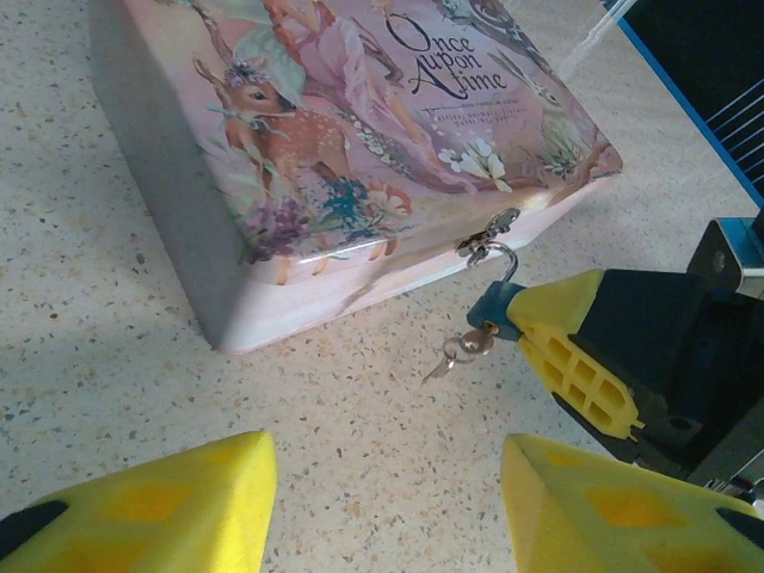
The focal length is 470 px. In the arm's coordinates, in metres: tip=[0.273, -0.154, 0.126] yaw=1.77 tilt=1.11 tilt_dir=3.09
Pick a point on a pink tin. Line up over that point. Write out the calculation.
Pink tin: at (316, 146)
Spot straight below the gripper: (256, 518)
Offset right in the image ≈ -0.016 m, ignoring height (the point only appears right of the landing spot because of the viewpoint)
Offset up in the image ≈ 0.112 m
Image right, in the arm's axes = (cos(yaw), sin(yaw)) = (cos(1.77), sin(1.77)) = (-0.198, 0.980)
Image up, in the arm's axes = (-sin(yaw), cos(yaw)) = (-0.980, -0.198)
Move = offset right * image right + offset up * image up = -0.016 * (-0.198, 0.980) + 0.112 * (-0.980, -0.198) = (-0.107, -0.038) m
Goal = tip + move = (0.273, -0.154) + (-0.107, -0.038) = (0.166, -0.192) m
Distance to move = sqrt((-0.107)^2 + (-0.038)^2) = 0.114 m
Lined up before moving (within 0.02 m)? 0.114 >= 0.02, so no
